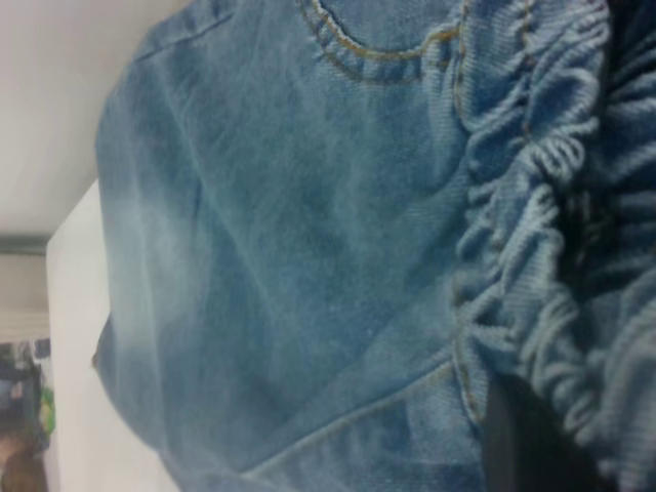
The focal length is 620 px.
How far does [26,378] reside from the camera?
7.789 feet

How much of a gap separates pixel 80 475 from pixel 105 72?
487 millimetres

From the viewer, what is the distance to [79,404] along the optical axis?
0.761m

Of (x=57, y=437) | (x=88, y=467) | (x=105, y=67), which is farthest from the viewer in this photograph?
(x=57, y=437)

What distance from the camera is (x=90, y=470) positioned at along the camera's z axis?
2.306ft

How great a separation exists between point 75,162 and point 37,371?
172.6cm

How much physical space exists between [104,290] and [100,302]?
18mm

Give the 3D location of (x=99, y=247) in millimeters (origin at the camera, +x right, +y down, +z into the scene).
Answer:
(-237, -4, 664)

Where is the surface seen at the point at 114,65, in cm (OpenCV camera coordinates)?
(-17.5, -15.7, 52.7)

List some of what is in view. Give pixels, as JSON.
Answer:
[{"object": "ruffled waistband", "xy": [533, 237]}, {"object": "pants", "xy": [297, 268]}]

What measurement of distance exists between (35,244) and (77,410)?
43.5 cm

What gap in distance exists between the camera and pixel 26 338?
1.062 metres

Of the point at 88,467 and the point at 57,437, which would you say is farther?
the point at 57,437

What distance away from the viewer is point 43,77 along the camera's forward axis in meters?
0.538

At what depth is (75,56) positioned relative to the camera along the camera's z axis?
0.511 metres

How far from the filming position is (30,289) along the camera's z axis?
1.034m

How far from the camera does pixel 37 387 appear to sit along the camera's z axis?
87.62 inches

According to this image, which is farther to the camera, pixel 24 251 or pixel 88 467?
pixel 24 251
